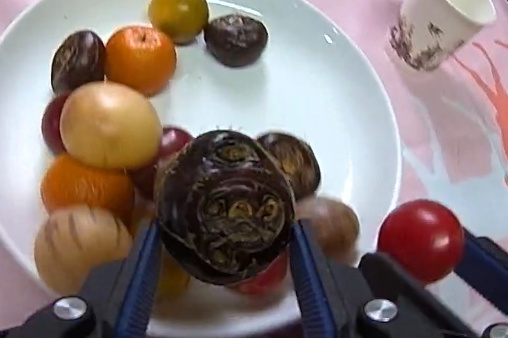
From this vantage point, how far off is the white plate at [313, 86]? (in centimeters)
It's 29.4 cm away.
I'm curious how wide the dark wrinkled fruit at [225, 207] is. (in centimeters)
Close to 3.9 cm.
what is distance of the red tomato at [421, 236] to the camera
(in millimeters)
The red tomato at [421, 236] sits about 122 mm away.
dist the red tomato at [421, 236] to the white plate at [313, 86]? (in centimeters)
Around 18.2 cm.
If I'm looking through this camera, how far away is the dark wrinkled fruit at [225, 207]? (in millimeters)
It's roughly 111 mm from the lens.
